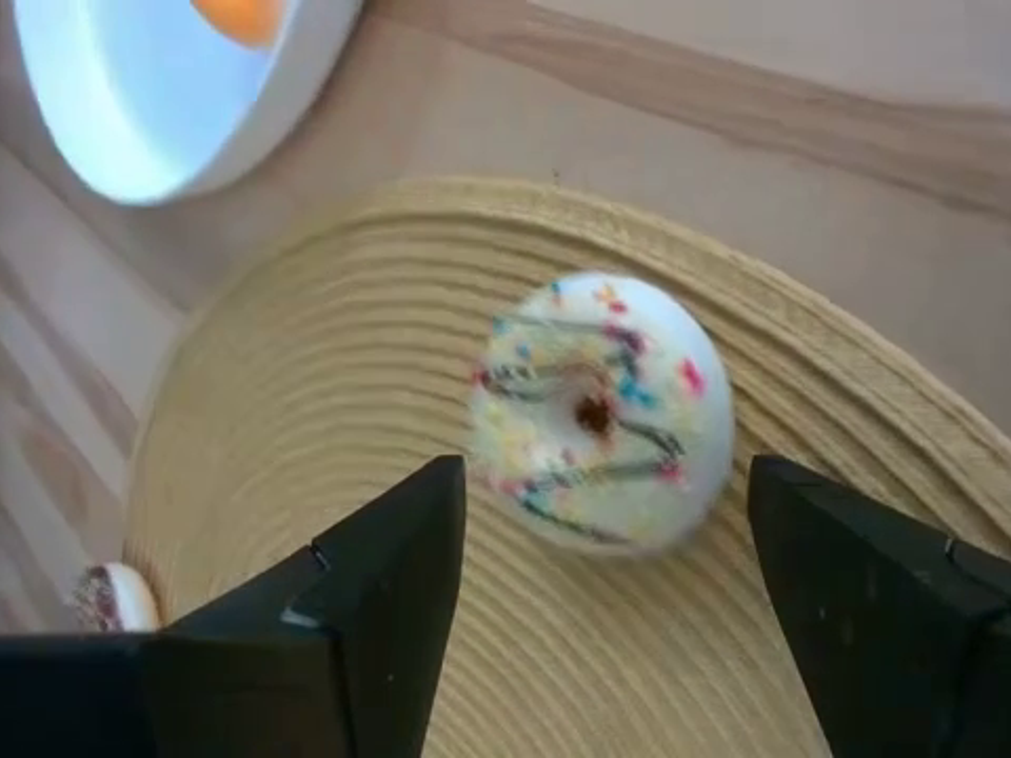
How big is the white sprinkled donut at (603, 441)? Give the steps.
Physical size ~ 4.8 cm
Edges: (597, 554), (609, 273)
Apparent size = sqrt((609 - 597)**2 + (554 - 273)**2) = 281 px
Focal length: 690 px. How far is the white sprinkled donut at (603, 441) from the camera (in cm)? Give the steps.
Depth = focal length * physical size / apparent size = 690 * 4.8 / 281 = 11.8 cm
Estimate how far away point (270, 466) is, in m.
0.21
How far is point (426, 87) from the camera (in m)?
0.16
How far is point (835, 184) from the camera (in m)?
0.11
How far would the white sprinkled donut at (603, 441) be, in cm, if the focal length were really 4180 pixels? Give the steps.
Depth = focal length * physical size / apparent size = 4180 * 4.8 / 281 = 71.4 cm
